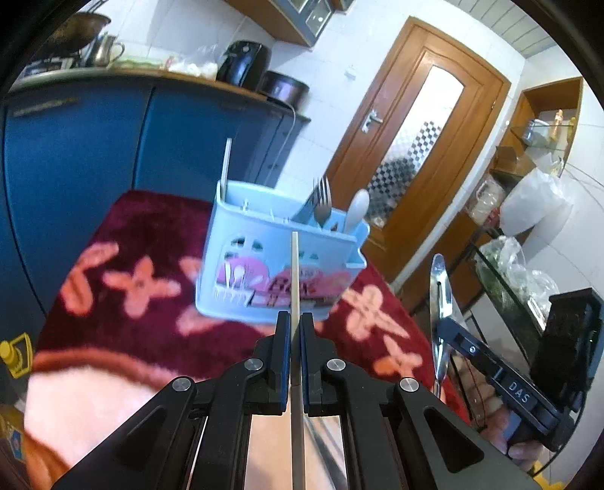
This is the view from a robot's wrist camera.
[INFO] further back: the red blanket at <151, 328> or the point at <330, 307>: The point at <330, 307>
[INFO] camera-to-blue caddy at <281, 260> distance: 23 centimetres
[INFO] distance between the blue caddy at <281, 260> and the red blanket at <151, 328>: 16 centimetres
